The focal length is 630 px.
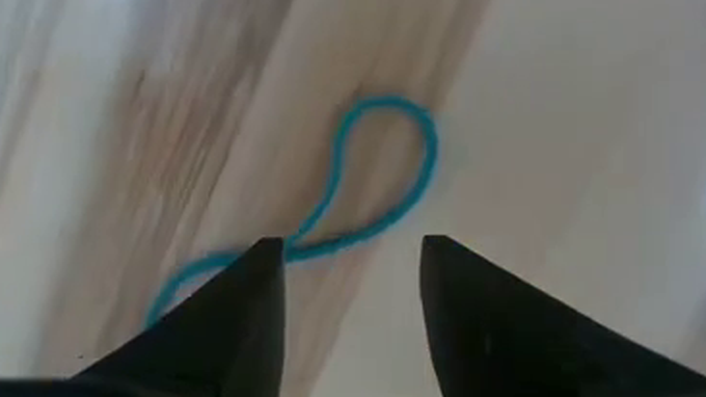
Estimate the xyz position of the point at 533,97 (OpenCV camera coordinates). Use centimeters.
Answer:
(4.4, -2.5, 15.6)

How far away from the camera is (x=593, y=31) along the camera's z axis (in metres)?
0.153

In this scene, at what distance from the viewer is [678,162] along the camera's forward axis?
0.165 metres

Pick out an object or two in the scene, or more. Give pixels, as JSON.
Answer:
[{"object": "blue band", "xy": [355, 189]}]

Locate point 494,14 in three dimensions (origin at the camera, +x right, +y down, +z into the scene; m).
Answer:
(0.034, -0.044, 0.149)

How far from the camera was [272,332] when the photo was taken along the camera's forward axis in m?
0.084

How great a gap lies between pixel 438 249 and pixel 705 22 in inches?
4.05

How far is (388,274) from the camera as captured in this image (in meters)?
0.165

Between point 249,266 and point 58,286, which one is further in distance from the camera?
point 58,286

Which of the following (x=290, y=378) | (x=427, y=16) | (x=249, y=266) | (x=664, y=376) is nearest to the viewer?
(x=664, y=376)

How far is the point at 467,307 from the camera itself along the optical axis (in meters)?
0.086

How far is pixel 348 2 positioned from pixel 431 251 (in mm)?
69

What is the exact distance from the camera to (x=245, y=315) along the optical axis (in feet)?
0.247

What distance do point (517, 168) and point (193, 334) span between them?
111 millimetres

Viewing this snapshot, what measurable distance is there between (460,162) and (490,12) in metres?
0.037

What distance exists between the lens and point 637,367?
0.067 meters

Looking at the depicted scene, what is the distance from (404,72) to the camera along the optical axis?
0.495ft
